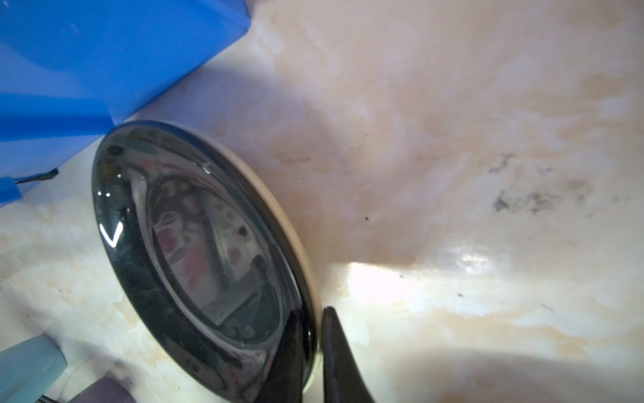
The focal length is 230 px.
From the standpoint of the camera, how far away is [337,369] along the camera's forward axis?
0.063 m

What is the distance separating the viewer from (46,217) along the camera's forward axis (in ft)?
0.702

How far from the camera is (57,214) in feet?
0.673

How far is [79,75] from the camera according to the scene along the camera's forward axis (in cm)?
7.8

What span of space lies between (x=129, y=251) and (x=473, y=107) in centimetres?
20.0

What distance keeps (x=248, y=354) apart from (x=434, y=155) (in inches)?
5.68

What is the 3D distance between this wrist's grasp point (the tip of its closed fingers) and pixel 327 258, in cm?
3.0

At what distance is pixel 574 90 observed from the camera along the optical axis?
6.9 centimetres

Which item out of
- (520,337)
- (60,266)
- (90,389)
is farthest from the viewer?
(90,389)

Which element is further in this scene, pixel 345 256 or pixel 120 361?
pixel 120 361

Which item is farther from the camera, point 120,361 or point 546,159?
point 120,361

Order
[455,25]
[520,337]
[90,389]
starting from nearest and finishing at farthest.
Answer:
[455,25] → [520,337] → [90,389]

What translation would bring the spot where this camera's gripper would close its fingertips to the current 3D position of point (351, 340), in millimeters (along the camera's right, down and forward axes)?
(22, 28, 33)

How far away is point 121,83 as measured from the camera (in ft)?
0.308

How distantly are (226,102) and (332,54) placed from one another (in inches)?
2.18

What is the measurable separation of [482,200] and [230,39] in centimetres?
11.9

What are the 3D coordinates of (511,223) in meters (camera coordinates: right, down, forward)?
(0.074, 0.011, 0.085)

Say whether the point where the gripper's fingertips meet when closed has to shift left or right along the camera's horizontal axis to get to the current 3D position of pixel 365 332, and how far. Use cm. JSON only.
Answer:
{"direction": "right", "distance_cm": 2.9}

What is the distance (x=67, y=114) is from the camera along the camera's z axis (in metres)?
0.098

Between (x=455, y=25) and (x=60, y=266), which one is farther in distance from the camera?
(x=60, y=266)

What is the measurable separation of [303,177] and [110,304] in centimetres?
24.7

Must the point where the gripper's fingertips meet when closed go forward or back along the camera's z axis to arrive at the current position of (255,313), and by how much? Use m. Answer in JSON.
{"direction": "forward", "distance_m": 0.033}

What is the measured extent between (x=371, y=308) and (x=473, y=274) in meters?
0.049

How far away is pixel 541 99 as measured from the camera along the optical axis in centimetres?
7.2

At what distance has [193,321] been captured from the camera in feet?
0.493

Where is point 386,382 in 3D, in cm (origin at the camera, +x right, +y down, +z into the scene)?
(4.1, 10.1, 12.8)

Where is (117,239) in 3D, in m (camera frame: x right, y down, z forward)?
(-0.127, 0.028, 0.145)
